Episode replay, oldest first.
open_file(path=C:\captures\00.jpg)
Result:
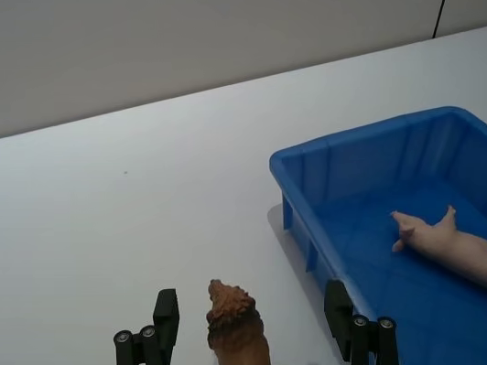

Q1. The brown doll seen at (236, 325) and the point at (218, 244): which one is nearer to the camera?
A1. The brown doll seen at (236, 325)

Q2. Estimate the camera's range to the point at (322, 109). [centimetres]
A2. About 44.1cm

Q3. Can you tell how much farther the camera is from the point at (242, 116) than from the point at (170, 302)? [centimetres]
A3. About 26.9cm

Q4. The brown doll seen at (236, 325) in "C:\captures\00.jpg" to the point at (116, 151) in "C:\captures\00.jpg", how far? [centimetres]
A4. About 28.0cm

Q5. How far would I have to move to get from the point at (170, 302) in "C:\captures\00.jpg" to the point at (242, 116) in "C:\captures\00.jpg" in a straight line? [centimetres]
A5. About 30.4cm

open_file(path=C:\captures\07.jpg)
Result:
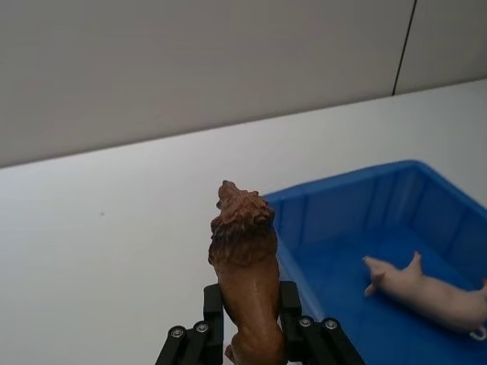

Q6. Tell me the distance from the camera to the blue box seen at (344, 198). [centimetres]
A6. About 32.0cm

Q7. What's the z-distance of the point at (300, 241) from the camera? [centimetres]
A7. About 33.1cm

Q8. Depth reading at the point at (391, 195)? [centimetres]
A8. About 34.8cm

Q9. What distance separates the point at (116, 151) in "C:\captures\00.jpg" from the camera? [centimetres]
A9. About 40.5cm

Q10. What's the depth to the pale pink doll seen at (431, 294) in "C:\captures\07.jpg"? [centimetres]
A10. About 26.8cm

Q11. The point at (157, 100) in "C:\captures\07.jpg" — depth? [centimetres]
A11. About 47.8cm

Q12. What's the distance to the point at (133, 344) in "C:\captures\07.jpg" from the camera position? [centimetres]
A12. About 26.8cm

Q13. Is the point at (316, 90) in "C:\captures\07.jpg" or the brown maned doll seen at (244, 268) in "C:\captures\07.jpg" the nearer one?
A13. The brown maned doll seen at (244, 268) in "C:\captures\07.jpg"

